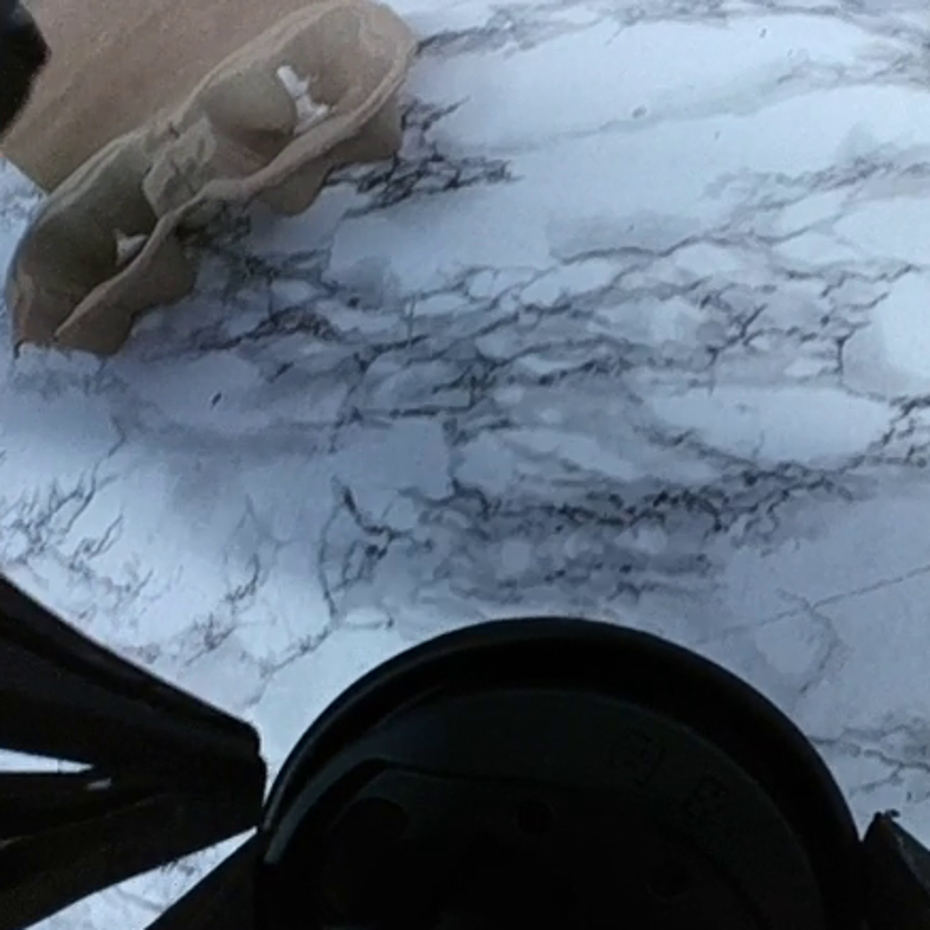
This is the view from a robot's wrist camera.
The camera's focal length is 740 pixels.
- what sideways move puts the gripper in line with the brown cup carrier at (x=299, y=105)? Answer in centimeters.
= 12.3 left
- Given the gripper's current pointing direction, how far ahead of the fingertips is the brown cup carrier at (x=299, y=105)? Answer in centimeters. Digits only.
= 27.9
